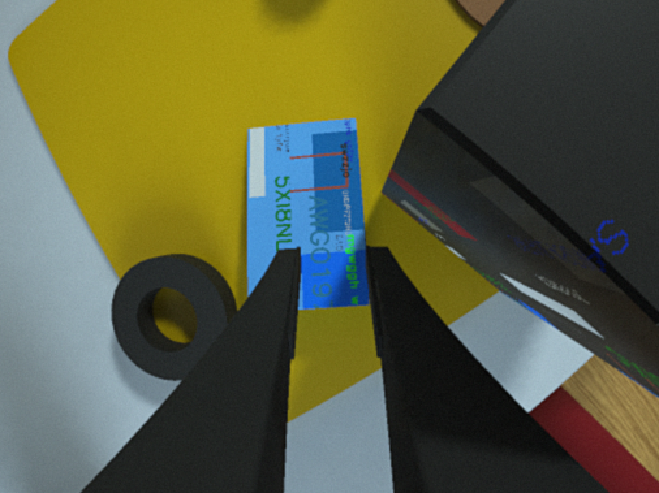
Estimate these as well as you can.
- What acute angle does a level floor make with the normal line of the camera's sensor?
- About 83°.
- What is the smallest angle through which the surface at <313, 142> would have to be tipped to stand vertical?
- About 72°.
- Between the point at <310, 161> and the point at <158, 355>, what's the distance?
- About 12.0 centimeters.
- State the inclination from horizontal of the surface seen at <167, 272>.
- About 0°.
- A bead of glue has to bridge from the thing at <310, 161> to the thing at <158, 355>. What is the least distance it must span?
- About 1.3 centimeters.
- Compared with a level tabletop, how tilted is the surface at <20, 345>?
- About 0°.
